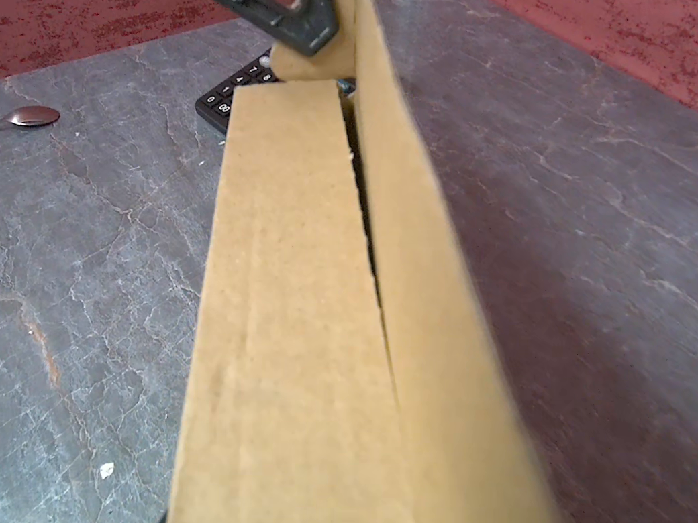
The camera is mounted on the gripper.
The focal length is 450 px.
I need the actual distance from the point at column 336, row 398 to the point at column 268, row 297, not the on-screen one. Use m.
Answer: 0.027
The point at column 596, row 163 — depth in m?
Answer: 0.371
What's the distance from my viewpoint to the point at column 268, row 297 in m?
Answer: 0.095
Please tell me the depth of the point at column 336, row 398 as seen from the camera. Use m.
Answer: 0.079
